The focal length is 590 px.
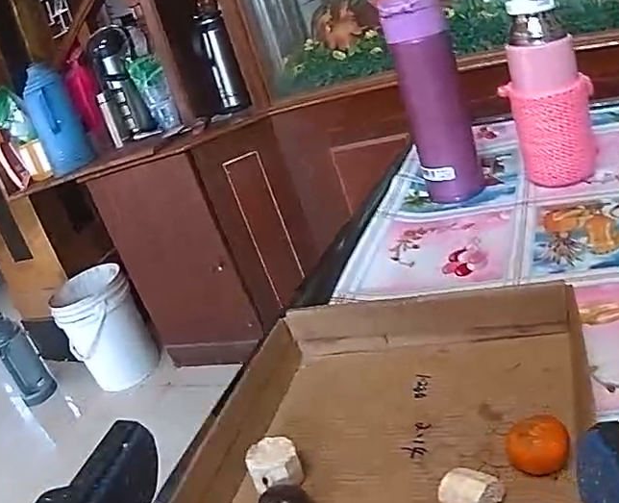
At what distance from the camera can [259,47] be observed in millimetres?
1577

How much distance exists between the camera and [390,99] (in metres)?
1.465

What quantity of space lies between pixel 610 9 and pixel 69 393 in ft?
7.120

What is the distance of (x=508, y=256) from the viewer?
0.471 meters

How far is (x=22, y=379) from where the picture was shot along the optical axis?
203.0cm

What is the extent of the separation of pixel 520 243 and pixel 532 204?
0.249ft

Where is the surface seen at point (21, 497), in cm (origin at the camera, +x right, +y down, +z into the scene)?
(-92.9, 76.3, 159.9)

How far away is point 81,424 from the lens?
186.3 centimetres

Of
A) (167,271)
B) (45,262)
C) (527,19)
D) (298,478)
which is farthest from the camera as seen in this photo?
(45,262)

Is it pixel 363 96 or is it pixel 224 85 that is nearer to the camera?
pixel 363 96

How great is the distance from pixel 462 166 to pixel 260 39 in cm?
114.0

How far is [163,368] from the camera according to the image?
2.018 m

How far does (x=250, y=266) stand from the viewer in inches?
68.06

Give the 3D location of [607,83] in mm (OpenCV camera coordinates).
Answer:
(707, -410, 1248)

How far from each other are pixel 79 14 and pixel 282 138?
1.002 metres

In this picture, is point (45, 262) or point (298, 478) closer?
point (298, 478)

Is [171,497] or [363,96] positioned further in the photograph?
[363,96]

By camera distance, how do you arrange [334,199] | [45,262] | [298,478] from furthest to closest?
[45,262] → [334,199] → [298,478]

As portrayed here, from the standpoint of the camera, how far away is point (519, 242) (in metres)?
0.488

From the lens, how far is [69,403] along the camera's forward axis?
6.618 feet

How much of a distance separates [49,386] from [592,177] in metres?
2.116

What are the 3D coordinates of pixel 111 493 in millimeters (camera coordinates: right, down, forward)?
(-34, 40, 89)

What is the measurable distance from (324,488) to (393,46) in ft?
1.384
